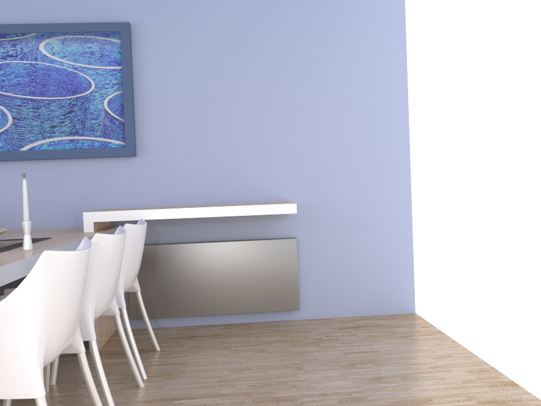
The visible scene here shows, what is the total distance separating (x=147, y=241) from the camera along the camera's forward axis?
12.3 feet

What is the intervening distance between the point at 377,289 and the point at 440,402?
5.14 feet

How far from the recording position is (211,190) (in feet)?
12.4

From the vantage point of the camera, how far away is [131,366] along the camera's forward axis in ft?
8.63

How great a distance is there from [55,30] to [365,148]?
2.25m

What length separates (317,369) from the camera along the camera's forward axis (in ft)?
9.19

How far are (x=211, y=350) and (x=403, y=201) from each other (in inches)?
67.0

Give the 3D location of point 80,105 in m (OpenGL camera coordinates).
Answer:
(-1.28, 0.66, -3.63)

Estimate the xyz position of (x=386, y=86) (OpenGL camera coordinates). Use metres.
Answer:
(0.83, 0.83, -3.83)

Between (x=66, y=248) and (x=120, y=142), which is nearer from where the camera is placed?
(x=66, y=248)

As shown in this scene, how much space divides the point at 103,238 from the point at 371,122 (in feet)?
7.41

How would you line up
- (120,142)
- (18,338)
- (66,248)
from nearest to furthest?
(18,338) < (66,248) < (120,142)

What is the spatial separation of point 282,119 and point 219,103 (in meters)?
0.46

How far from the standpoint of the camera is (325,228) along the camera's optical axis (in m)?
3.83

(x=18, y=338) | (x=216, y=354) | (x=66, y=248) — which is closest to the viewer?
(x=18, y=338)

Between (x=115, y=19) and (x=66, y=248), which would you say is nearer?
(x=66, y=248)

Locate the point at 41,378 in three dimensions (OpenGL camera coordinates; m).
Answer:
(-0.67, -0.51, -1.60)

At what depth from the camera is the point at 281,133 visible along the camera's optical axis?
3.79 meters

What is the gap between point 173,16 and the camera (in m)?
3.72

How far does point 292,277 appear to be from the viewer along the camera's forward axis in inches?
148

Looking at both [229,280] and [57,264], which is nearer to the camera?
[57,264]

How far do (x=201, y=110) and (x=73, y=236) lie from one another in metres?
1.27

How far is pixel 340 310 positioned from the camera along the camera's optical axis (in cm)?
386
